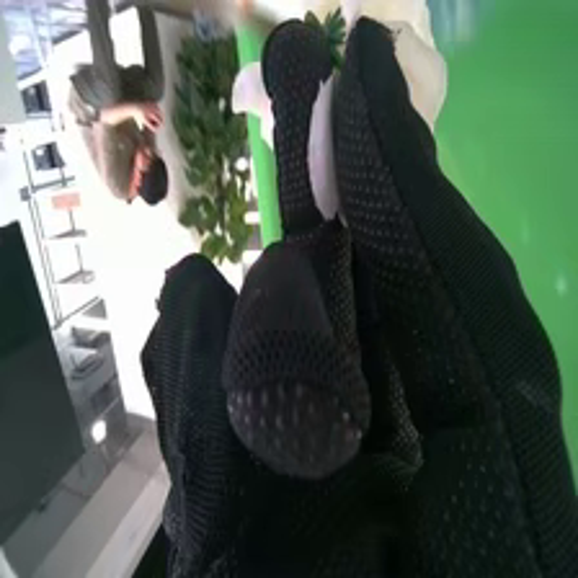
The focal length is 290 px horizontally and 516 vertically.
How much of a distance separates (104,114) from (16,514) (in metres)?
1.539

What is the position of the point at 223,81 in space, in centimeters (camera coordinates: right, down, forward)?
(-62.9, -106.0, 266.1)

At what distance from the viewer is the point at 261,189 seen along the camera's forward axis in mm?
1316

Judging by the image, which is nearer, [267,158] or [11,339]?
[11,339]

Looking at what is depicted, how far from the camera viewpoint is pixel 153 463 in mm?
2968

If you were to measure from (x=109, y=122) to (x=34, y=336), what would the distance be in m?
1.402

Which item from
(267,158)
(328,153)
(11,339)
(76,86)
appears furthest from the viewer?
(76,86)

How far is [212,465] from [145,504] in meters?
3.080

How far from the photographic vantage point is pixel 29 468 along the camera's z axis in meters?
0.650

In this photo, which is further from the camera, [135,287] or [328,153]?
[135,287]

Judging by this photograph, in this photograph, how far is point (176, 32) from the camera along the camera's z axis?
2.597m

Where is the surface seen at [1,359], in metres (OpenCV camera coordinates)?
(-0.614, 0.087, 0.613)

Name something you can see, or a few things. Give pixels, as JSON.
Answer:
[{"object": "white flower", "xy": [427, 78]}]

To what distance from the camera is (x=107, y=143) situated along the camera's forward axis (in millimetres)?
1834

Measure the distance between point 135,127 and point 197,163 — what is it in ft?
2.672

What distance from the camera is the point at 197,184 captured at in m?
2.791

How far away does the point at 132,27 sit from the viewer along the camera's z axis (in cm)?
204.2

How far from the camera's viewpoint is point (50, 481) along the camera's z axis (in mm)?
682
